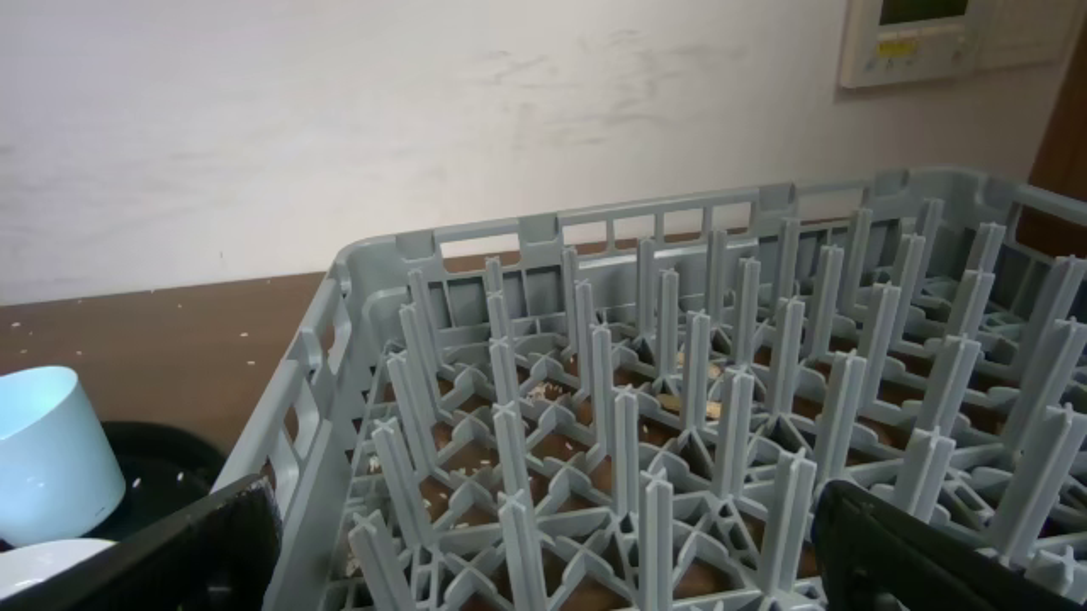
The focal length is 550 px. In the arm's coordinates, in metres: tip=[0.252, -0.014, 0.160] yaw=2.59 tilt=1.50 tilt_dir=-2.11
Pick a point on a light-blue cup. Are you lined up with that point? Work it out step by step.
Light-blue cup: pixel (61, 481)
Going straight down, the gripper lands: below the picture
Error right in the picture ≈ -0.280 m
Error up in the picture ≈ 0.150 m
Picture right, in the arm's axes = (cos(yaw), sin(yaw)) = (cos(2.59), sin(2.59)) = (-0.852, 0.524)
Picture up, in the arm's axes = (-sin(yaw), cos(yaw)) = (-0.524, -0.852)
Move = error right × picture right + error up × picture up = -0.280 × (-0.852, 0.524) + 0.150 × (-0.524, -0.852) = (0.160, -0.275) m
New position = tip + move = (0.252, -0.014) + (0.160, -0.275) = (0.412, -0.289) m
Distance to move = √(0.160² + (-0.275)²) = 0.318 m
Lined up (within 0.02 m)? 0.318 ≥ 0.02, so no
